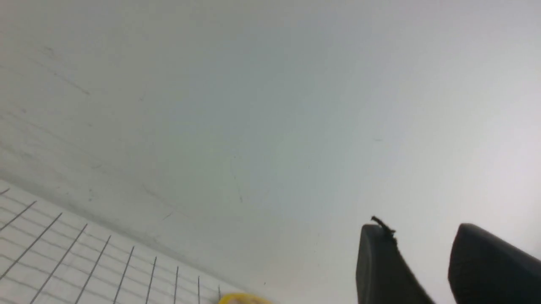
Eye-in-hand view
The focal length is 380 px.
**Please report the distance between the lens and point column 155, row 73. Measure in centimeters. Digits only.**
64.0

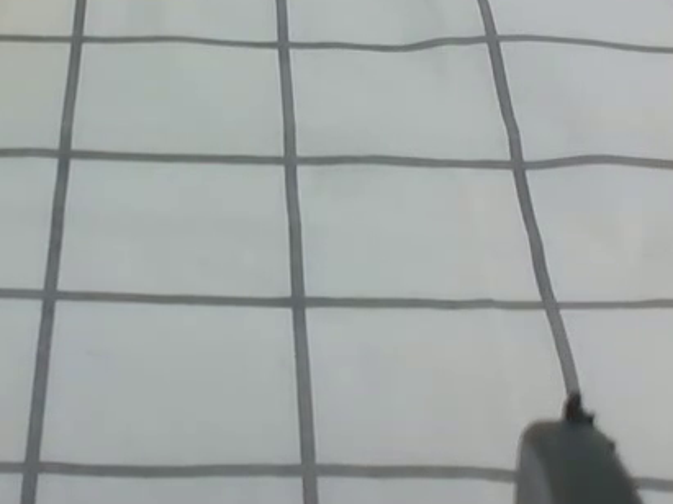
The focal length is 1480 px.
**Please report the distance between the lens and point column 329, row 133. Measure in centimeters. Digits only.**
32.4

